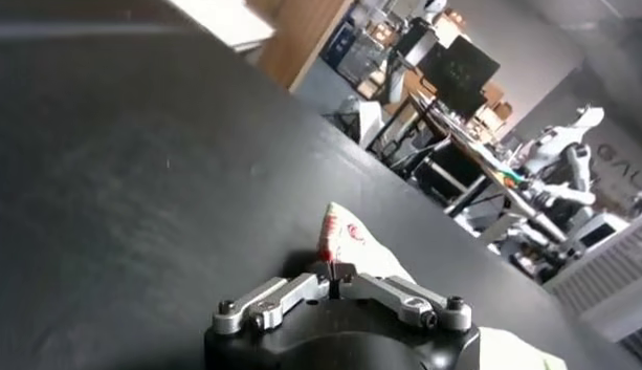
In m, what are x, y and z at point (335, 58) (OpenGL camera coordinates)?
(0.269, 2.347, -6.384)

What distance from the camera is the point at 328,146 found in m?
0.502

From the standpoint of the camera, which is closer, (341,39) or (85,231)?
(85,231)

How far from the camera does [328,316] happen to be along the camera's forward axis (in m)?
0.165

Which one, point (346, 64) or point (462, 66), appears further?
point (346, 64)

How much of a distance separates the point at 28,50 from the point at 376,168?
1.472ft

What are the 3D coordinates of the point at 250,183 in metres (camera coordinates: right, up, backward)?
(-0.062, 0.001, -0.305)

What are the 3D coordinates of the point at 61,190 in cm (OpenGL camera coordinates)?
(-14.0, -0.3, -18.2)

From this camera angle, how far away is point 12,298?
0.439 ft

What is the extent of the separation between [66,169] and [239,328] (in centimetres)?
13.7

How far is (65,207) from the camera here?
0.579 ft

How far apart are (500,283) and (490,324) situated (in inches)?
5.90

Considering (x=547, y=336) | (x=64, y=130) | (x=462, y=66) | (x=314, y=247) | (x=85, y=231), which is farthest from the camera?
(x=462, y=66)

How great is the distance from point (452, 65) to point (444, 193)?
7.350 feet

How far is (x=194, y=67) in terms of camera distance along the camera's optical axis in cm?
41.3

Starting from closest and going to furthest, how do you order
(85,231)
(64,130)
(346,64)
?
(85,231)
(64,130)
(346,64)

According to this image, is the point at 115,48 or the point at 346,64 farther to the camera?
the point at 346,64

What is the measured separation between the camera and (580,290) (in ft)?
4.450

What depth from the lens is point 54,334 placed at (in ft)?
0.439

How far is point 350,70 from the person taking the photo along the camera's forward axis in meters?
6.279

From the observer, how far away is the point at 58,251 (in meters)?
0.158

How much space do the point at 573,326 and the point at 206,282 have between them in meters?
0.693

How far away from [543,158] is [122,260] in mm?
3067
